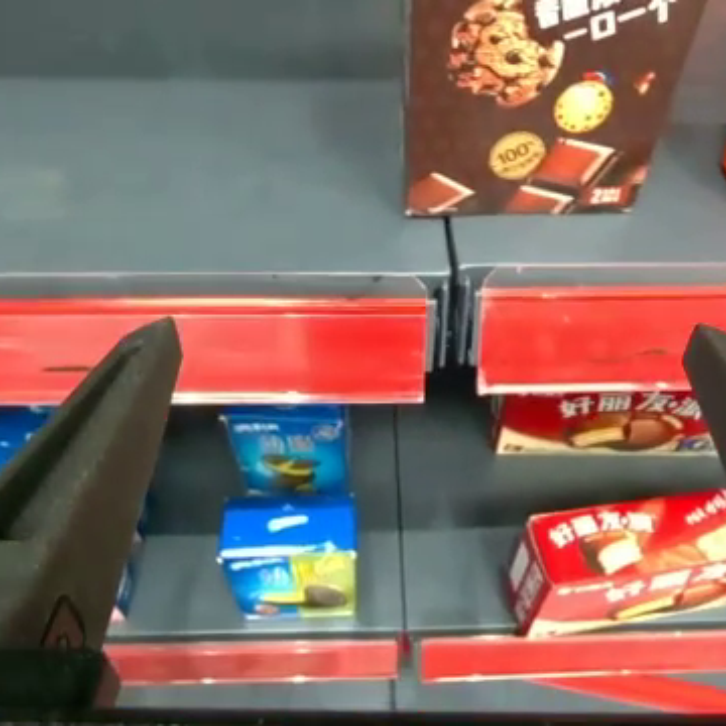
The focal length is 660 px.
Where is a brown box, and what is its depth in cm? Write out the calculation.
Pixel: (543, 101)
Endpoints: (404, 108), (668, 108)
Size in the image = 668 - 404 = 264 px
Real size ~ 9.0 cm
Depth = focal length * real size / size in the image = 660 * 9.0 / 264 = 22.5 cm
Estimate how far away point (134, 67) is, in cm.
31.9
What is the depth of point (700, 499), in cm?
49.6
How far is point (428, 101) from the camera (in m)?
0.22
